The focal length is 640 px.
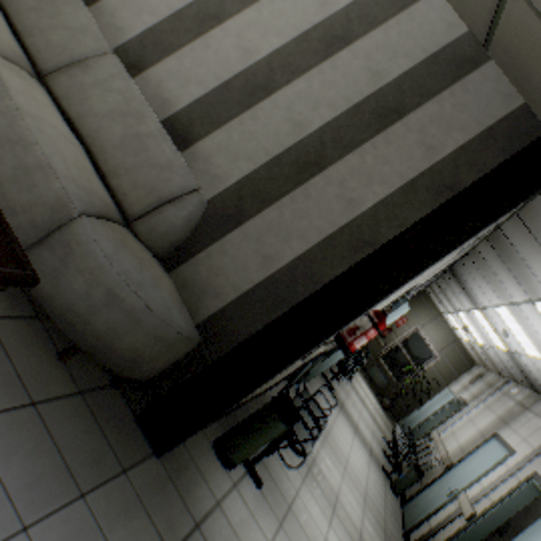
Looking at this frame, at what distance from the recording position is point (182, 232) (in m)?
4.44

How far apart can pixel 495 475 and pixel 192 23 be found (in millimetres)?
8333

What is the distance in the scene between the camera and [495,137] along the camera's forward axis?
4173 mm

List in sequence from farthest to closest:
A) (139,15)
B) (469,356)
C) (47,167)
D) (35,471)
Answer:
(469,356) → (139,15) → (47,167) → (35,471)

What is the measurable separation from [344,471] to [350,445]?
5.93ft

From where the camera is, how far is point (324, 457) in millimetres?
8816

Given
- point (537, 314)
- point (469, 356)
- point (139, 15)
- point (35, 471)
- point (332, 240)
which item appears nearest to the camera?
point (35, 471)

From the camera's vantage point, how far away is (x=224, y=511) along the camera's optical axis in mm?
4846

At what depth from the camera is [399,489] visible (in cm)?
1229

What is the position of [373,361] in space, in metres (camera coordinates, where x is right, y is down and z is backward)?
(3.57, 2.88, -21.88)

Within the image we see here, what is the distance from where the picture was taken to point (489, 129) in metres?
4.19

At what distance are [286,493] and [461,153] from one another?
3715 millimetres

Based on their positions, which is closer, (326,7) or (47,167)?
(47,167)

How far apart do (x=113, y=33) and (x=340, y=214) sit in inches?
84.0

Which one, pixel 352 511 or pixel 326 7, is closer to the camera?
pixel 326 7

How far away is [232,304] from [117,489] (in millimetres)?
1236

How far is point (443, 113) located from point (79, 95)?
2.48 meters

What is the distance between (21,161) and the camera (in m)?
3.84

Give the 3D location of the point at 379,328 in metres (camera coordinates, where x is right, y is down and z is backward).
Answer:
(0.87, 0.42, -5.00)

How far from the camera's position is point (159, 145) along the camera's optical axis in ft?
14.7

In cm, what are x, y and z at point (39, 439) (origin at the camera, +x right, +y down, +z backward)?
(-103, 74, -340)

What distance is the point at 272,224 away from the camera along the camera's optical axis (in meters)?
4.41

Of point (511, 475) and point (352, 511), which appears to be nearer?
point (352, 511)
